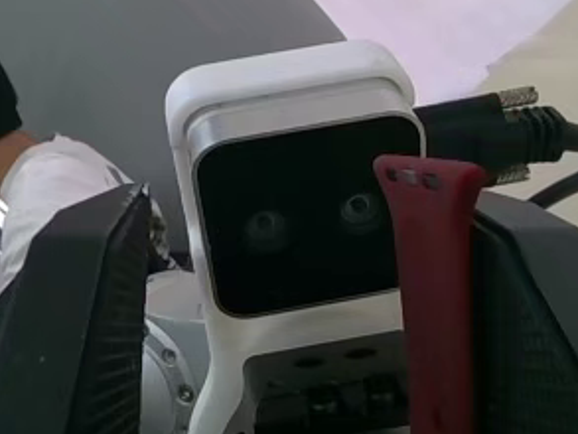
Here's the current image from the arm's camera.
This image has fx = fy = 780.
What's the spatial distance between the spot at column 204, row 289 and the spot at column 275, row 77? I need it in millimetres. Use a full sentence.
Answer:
The distance from the spot at column 204, row 289 to the spot at column 275, row 77 is 40 millimetres.
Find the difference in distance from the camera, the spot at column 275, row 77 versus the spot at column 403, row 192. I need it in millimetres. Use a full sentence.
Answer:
The additional distance from the camera to the spot at column 275, row 77, beyond the spot at column 403, row 192, is 47 millimetres.
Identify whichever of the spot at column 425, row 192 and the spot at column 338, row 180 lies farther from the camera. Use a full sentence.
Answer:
Between the spot at column 425, row 192 and the spot at column 338, row 180, the object deeper in the scene is the spot at column 338, row 180.
